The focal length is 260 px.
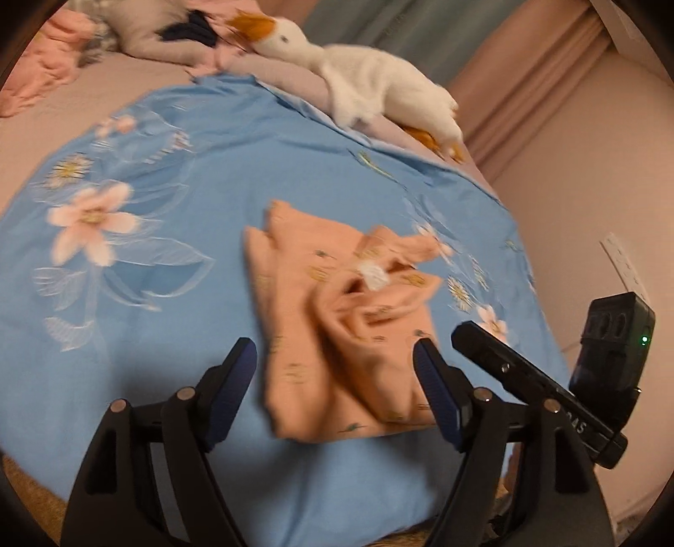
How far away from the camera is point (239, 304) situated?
0.196 m

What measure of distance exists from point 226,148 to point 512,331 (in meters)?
0.610

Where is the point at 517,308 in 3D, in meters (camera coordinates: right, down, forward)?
(0.453, 0.083, 0.534)

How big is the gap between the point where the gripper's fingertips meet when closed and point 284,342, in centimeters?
5.4

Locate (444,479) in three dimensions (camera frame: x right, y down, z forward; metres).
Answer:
(0.108, 0.208, 0.184)

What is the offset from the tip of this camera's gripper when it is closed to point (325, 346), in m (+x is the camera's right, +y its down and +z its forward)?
(-0.009, 0.016, 0.050)

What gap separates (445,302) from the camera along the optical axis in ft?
1.186

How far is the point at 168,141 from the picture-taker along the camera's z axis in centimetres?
24.4

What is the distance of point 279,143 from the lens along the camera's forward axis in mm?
361

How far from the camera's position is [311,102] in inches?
20.24

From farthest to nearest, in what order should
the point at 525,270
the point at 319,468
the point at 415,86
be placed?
the point at 525,270 → the point at 415,86 → the point at 319,468

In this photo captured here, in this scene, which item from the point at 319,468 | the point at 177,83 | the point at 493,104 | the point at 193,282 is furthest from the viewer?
the point at 493,104

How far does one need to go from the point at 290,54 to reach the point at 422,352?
746mm

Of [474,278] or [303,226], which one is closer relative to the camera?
[303,226]

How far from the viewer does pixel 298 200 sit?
1.024ft

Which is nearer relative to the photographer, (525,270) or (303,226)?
(303,226)

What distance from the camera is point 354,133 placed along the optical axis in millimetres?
559

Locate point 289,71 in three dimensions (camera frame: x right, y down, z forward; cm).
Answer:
(-12.1, -50.6, 48.7)

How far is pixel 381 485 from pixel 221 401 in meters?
0.173

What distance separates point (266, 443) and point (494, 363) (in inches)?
6.04

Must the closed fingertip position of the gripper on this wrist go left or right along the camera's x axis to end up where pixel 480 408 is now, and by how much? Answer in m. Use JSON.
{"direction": "right", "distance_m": 0.045}

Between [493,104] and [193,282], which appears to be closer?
[193,282]

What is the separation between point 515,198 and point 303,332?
1710 mm

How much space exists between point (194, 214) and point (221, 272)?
0.073m

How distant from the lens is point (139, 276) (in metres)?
0.158

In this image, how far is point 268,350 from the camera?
18.6cm

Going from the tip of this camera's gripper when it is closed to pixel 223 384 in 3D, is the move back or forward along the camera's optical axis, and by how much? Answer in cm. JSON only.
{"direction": "back", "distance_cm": 5.3}
